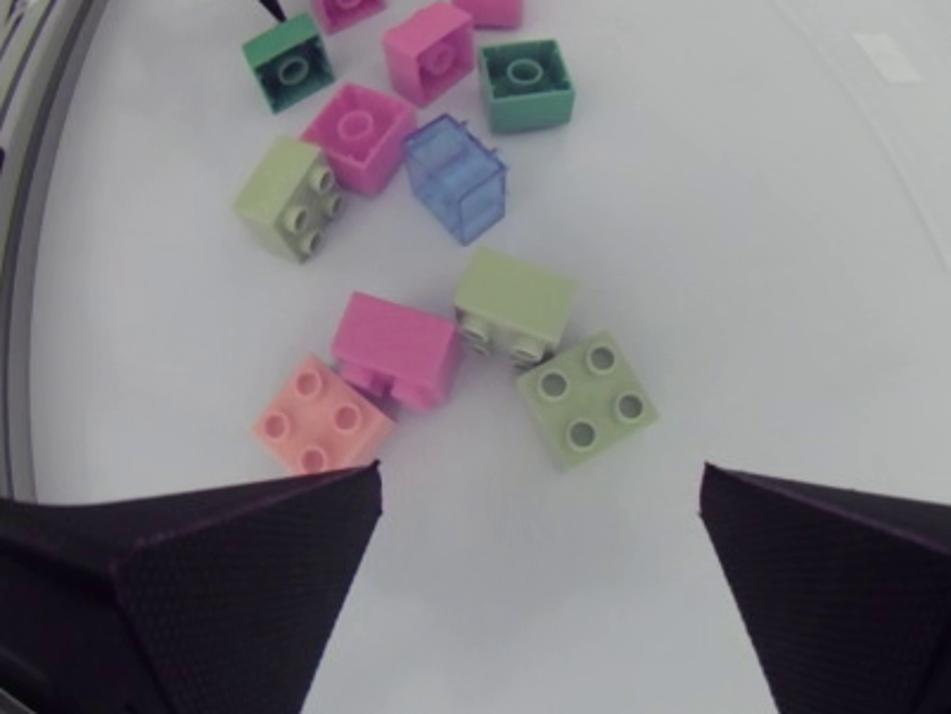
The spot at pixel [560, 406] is 0.02 m above the table.
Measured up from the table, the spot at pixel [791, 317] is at 0.00 m.
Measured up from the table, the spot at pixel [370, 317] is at 0.03 m.
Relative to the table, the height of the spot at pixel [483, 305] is 0.03 m.
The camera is 0.17 m above the table.
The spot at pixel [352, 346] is 0.03 m above the table.
